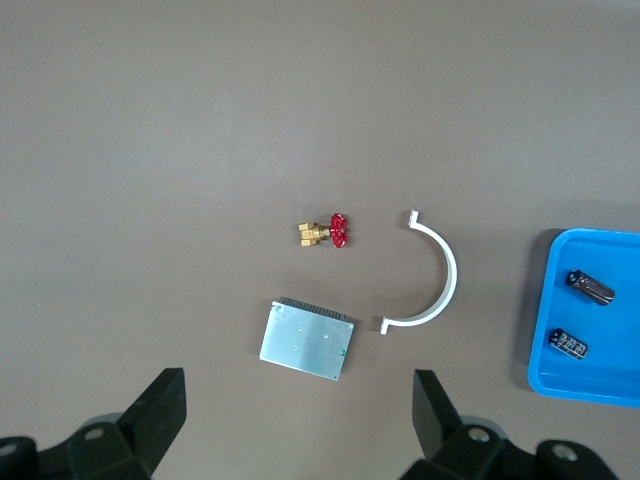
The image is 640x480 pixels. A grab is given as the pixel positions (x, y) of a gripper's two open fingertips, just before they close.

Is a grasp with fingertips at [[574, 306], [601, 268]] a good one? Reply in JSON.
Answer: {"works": true}

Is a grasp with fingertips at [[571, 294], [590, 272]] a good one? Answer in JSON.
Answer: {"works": true}

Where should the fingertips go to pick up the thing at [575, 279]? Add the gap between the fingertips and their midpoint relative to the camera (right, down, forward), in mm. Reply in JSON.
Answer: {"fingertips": [[574, 298], [593, 272]], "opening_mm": 48, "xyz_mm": [398, 63, 588]}

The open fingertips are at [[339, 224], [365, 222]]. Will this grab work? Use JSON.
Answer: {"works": false, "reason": "finger_hits_object"}

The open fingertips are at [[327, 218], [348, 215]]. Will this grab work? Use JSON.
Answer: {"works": true}

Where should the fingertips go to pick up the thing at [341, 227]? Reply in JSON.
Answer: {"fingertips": [[325, 230], [352, 227]]}

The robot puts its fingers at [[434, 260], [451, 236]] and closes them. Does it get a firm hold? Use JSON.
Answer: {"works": true}

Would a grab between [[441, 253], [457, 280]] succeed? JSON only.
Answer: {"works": false, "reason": "finger_hits_object"}

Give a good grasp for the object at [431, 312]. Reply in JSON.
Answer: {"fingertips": [[438, 281], [458, 286]]}

